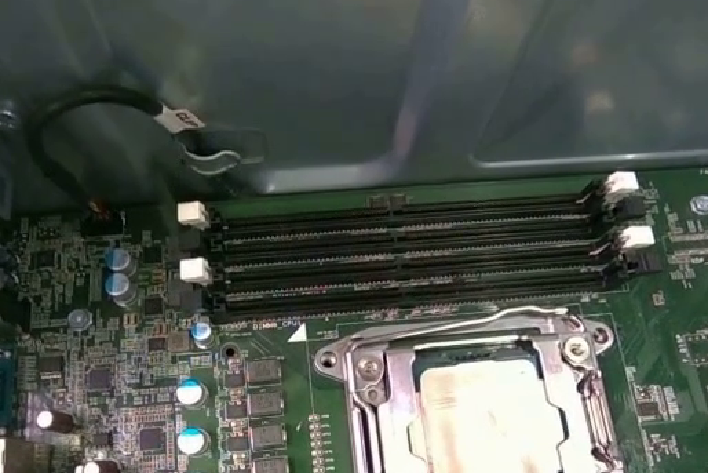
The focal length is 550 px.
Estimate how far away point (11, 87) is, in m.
0.135
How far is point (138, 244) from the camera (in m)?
0.192
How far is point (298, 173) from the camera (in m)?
0.195
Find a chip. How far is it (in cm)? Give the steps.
Pixel: (262, 370)
Edge pixels: (245, 371), (280, 371)
Span in pixels = 280 − 245 = 35 px
Real span ≈ 1.1 cm
Depth = focal length × real span / span in pixels = 550 × 1.1 / 35 = 17.3 cm
